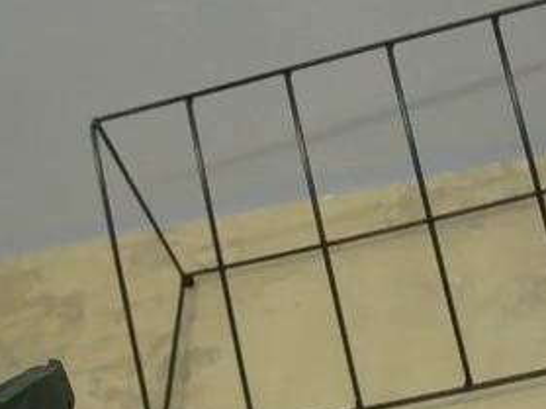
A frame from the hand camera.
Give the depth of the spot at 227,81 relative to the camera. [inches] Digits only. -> 32
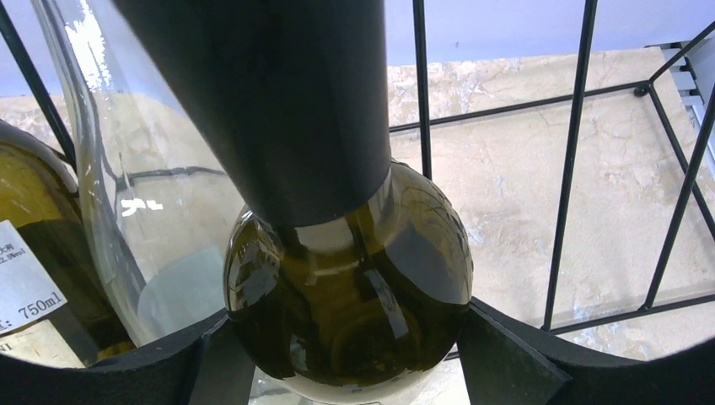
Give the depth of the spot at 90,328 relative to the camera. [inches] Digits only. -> 7
